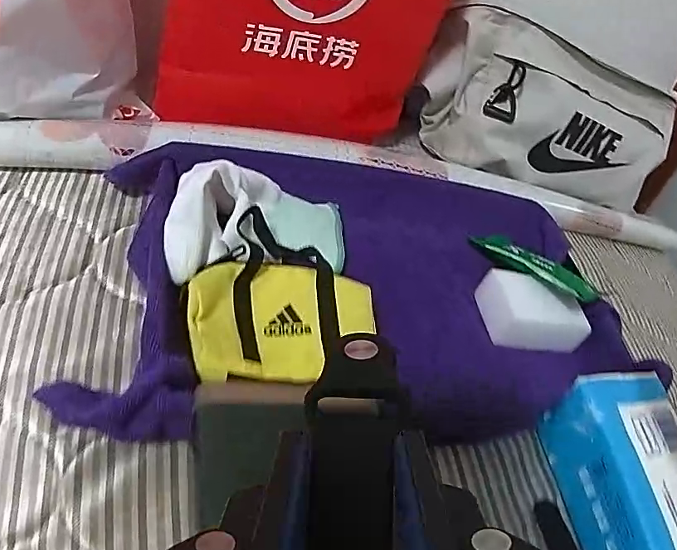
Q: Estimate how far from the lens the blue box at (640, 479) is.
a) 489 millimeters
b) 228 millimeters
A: b
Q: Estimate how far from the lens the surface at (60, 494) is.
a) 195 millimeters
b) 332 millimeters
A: a
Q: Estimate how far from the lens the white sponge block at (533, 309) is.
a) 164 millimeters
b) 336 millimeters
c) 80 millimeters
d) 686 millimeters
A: b
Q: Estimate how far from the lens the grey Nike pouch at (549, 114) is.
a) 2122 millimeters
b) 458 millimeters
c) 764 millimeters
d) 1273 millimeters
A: b
